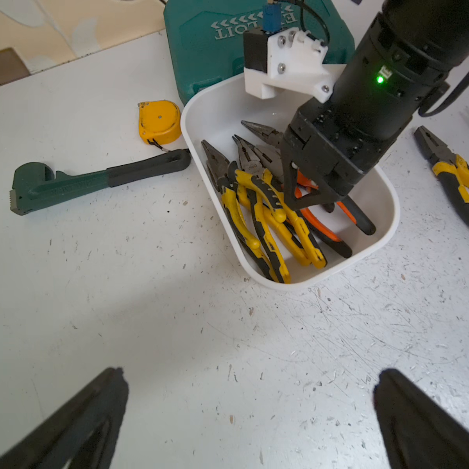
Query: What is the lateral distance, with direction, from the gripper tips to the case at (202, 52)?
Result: 0.066 m to the left
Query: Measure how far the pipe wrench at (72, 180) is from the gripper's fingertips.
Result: 0.347 m
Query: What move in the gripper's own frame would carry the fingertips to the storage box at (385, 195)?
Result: 0.130 m to the right; 0.003 m up; 0.182 m forward
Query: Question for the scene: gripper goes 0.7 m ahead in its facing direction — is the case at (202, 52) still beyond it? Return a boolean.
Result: false
